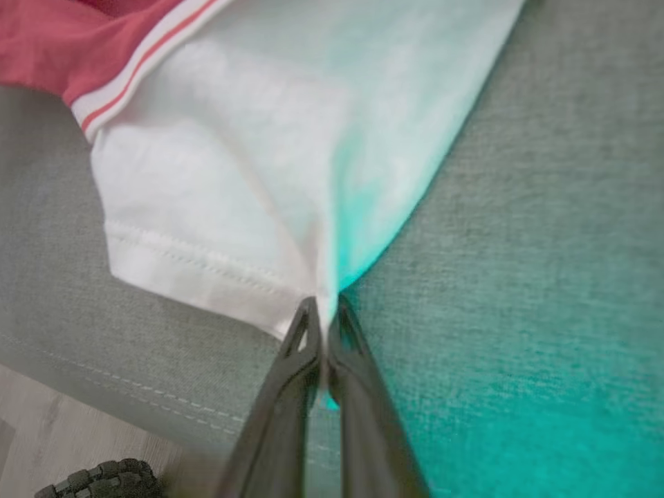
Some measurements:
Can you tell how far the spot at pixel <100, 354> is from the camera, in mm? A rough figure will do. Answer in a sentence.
It's roughly 145 millimetres from the lens.
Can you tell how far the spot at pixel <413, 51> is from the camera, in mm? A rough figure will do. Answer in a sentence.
It's roughly 93 millimetres from the lens.
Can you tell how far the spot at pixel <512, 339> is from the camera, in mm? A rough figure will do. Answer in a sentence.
It's roughly 82 millimetres from the lens.
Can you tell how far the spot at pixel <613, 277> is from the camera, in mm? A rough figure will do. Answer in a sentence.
It's roughly 75 millimetres from the lens.
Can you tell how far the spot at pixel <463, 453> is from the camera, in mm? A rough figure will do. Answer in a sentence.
It's roughly 87 millimetres from the lens.
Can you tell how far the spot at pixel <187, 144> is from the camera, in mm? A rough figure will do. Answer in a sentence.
It's roughly 112 millimetres from the lens.
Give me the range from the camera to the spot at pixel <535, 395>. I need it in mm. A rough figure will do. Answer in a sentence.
I'd estimate 81 millimetres.
